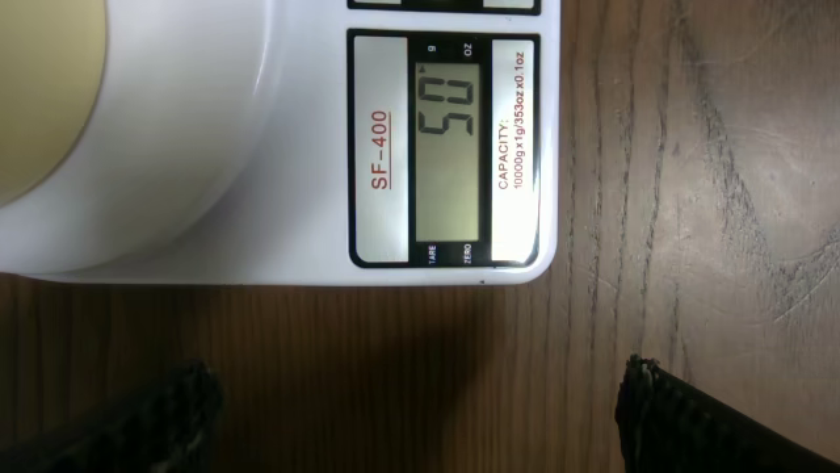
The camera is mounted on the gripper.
In the gripper frame, the vertical correction needed to align with the scale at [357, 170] is 35 mm up.
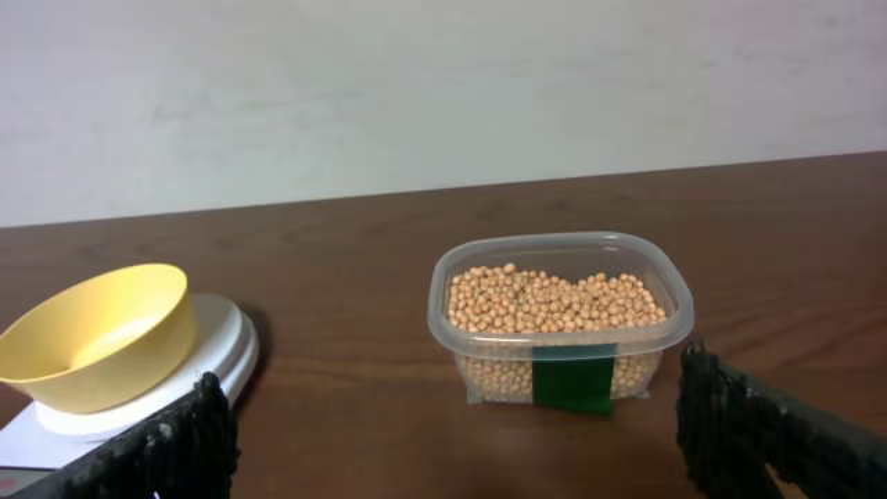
In the gripper frame, the vertical correction needed to align with the white scale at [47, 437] is 165 mm down.
